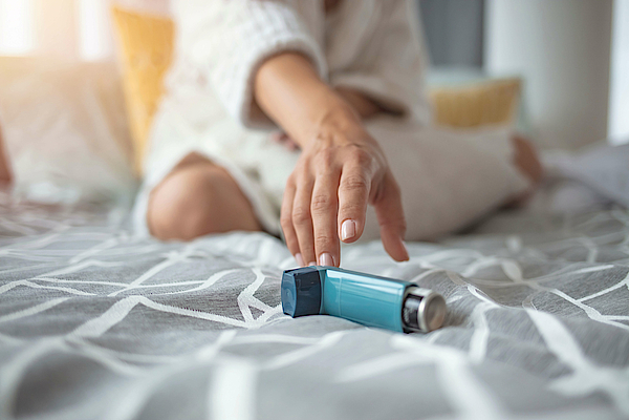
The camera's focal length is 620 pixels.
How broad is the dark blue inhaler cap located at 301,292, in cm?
2.6 cm
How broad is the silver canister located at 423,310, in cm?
2.2 cm
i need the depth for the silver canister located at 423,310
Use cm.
Approximately 29.6 cm.
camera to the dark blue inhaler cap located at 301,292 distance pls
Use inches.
About 13.1 in.
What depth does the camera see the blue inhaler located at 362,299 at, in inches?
It's 12.5 in away.
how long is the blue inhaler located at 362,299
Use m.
Roughly 0.084 m at its longest.
